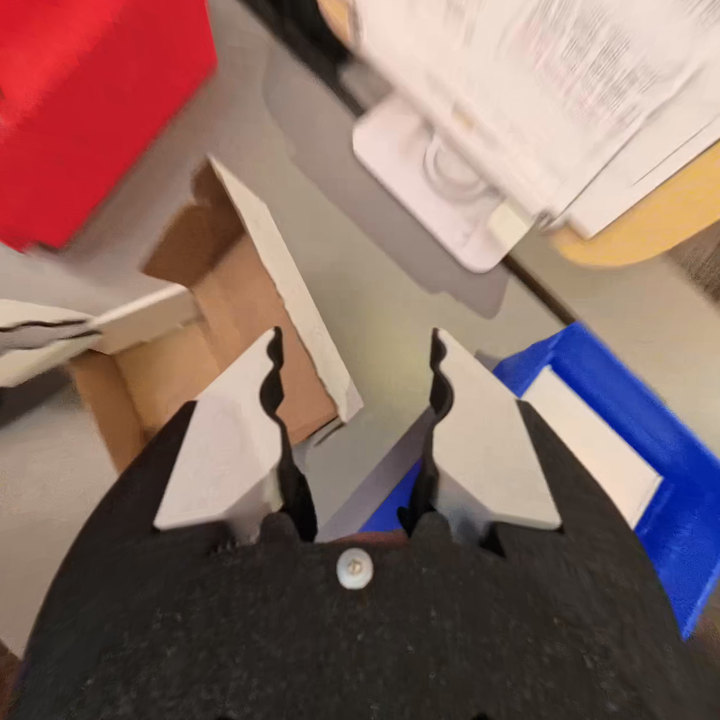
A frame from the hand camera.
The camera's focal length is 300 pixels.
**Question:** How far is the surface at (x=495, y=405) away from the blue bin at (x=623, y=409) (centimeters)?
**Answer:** 27.7 cm

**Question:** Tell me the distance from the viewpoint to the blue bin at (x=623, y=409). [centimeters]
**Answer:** 27.6 cm

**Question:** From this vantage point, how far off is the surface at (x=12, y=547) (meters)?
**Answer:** 0.256 m

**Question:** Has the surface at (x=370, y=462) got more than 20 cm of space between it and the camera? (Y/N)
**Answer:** Y

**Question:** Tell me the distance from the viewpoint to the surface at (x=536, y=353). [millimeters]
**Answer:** 262 mm

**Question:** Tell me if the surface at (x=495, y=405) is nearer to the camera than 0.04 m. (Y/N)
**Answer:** N

